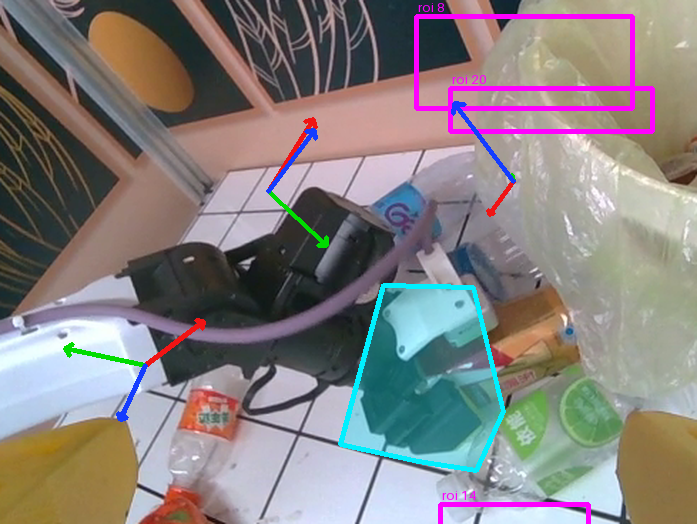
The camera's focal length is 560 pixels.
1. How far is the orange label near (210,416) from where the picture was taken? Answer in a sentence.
That's 57.4cm.
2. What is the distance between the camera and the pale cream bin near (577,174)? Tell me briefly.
19.6cm.
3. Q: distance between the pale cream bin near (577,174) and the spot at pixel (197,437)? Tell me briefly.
Just about 49.3cm.
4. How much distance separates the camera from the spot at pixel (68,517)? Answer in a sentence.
It's 7.7cm away.
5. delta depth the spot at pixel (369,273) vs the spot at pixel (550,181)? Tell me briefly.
13.8cm farther.
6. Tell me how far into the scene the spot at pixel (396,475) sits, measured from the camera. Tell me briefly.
Maybe 48.7cm.
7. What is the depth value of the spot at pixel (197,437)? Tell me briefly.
Roughly 57.8cm.
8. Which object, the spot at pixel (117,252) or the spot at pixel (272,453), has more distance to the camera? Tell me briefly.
The spot at pixel (117,252).
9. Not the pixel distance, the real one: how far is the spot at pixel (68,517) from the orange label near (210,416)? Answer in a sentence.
They're about 52.1cm apart.
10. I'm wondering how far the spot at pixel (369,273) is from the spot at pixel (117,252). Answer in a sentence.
It's about 70.2cm.
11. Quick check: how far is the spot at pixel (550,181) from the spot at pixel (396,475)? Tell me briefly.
Straight line: 35.2cm.
